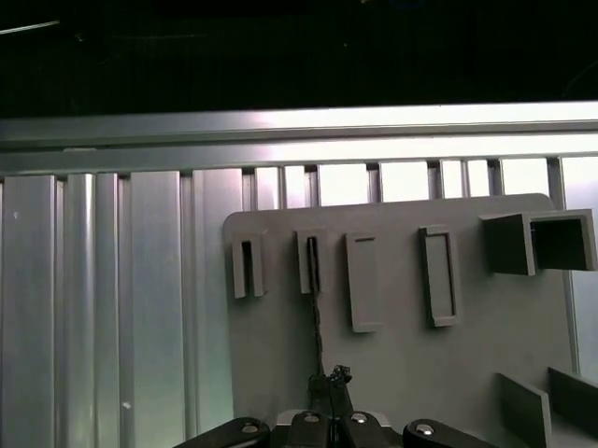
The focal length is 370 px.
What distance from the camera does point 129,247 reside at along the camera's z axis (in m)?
0.230

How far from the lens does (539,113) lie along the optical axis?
24.1 cm

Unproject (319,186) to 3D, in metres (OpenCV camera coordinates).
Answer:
(0.014, -0.027, 0.236)

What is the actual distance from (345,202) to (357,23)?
0.966 meters

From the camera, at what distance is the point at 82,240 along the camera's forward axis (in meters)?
0.229

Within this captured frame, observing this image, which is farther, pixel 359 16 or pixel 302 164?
pixel 359 16

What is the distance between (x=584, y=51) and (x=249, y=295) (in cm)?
128.3

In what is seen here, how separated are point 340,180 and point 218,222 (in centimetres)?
8.1

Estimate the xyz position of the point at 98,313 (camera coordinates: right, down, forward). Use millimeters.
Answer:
(-123, 52, 228)

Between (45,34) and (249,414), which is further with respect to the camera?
(45,34)

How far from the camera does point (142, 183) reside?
0.232 meters

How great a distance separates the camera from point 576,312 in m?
0.235

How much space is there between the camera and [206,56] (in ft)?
3.246

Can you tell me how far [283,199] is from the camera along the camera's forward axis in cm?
23.5

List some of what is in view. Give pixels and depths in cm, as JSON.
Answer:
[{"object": "slotted grey block", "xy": [308, 262], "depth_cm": 20.5}, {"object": "fixture plate", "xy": [402, 365], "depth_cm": 22.5}, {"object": "ribbed aluminium table", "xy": [113, 299], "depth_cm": 22.8}]

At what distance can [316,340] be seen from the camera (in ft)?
0.713

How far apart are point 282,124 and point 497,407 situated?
219 mm
